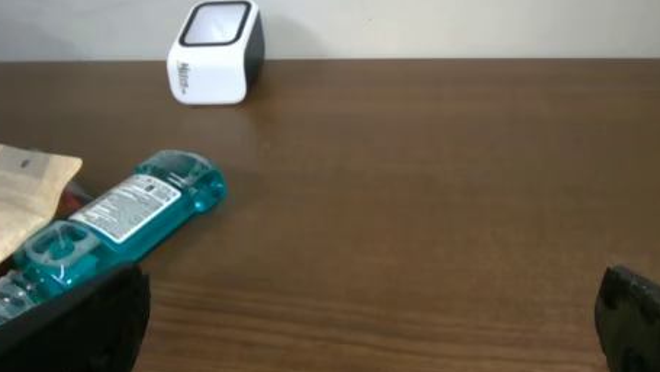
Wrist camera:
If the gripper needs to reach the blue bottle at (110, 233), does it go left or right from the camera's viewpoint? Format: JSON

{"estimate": "left"}

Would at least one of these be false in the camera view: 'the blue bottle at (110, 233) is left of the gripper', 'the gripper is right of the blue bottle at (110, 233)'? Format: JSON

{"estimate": "no"}

